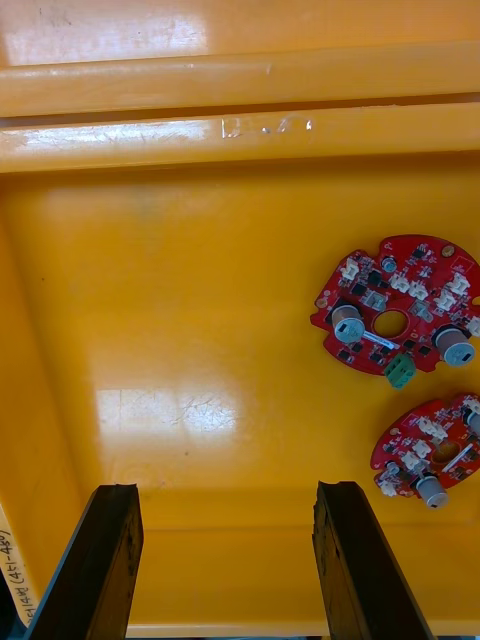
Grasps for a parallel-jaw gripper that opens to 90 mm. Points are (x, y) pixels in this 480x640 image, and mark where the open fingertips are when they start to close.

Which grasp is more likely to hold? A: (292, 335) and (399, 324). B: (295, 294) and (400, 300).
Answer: A

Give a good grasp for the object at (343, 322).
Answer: [[315, 339], [375, 302]]

